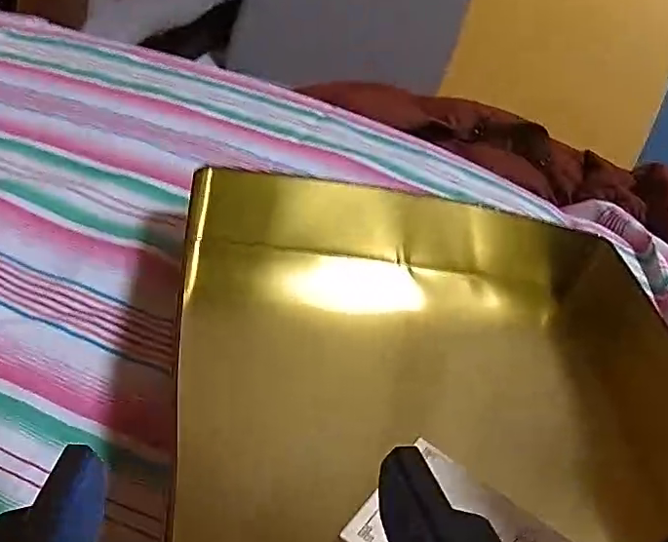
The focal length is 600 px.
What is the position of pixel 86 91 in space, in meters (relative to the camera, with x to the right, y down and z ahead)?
(-0.198, -0.150, 0.446)

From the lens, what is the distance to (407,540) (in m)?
0.101

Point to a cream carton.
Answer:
(508, 522)

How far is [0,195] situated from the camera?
12.67 inches

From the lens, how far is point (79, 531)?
9.1cm

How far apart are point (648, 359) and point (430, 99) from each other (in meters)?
0.508

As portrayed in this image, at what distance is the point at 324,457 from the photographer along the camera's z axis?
255 mm

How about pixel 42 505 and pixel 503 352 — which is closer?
pixel 42 505

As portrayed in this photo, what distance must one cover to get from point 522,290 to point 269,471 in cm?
22.6

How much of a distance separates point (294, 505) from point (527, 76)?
89.7cm

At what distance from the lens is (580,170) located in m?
0.898

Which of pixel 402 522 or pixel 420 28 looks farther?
pixel 420 28

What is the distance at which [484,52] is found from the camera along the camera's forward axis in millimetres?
942

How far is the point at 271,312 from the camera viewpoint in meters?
0.315

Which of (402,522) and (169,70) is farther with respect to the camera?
(169,70)

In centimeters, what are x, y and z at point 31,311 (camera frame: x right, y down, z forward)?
(-14.6, 1.9, 26.4)

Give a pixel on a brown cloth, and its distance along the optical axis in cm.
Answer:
[547,162], 72.9 cm

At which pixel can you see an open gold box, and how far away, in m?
(401, 240), 0.360 m

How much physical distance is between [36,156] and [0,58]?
7.23 inches

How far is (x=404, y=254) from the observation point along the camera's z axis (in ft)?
1.203
